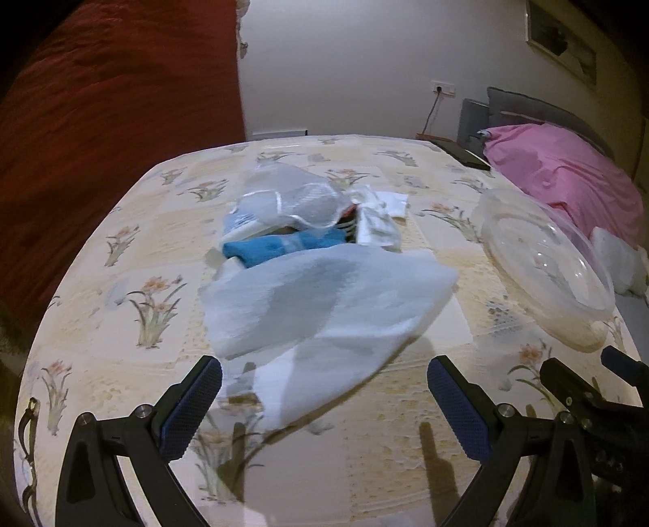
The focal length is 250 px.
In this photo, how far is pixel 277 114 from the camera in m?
1.449

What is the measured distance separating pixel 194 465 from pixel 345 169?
0.387m

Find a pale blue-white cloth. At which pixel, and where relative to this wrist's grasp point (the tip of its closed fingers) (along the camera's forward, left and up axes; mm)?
[324,300], offset (29, 1, 25)

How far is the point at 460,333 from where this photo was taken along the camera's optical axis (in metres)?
0.168

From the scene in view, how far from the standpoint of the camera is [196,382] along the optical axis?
0.083 metres

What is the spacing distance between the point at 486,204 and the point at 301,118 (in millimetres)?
1636

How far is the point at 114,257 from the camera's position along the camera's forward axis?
225 mm

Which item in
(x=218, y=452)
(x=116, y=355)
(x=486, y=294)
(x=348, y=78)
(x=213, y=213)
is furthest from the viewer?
(x=348, y=78)

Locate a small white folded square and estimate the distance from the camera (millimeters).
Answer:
(393,203), 269 millimeters

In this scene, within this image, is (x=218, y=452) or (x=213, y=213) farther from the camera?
(x=213, y=213)

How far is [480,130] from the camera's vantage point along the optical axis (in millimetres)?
1251

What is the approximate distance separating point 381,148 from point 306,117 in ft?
4.628

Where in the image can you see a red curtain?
(101, 121)

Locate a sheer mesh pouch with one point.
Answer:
(292, 199)

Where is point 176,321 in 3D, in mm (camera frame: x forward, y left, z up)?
(172, 118, -28)

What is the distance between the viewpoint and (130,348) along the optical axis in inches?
5.95

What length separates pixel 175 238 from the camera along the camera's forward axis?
242 millimetres

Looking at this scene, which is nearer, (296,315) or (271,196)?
(296,315)

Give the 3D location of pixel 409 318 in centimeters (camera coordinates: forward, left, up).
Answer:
(16.4, -5.7, -2.2)

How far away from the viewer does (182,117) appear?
72.9cm

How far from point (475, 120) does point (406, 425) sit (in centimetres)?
194.1
